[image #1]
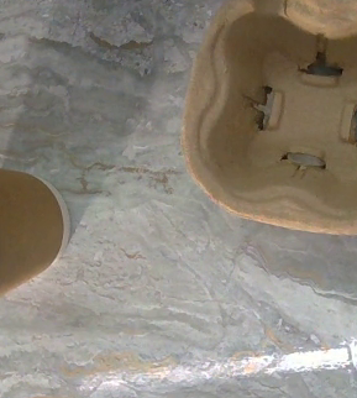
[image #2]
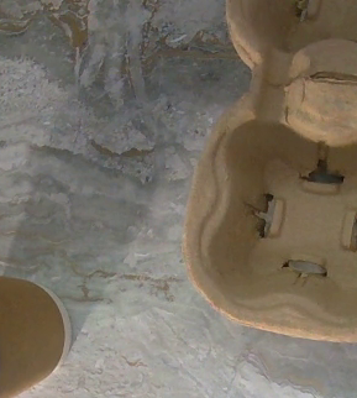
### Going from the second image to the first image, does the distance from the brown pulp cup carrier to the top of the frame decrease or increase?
decrease

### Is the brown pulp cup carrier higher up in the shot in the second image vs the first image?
no

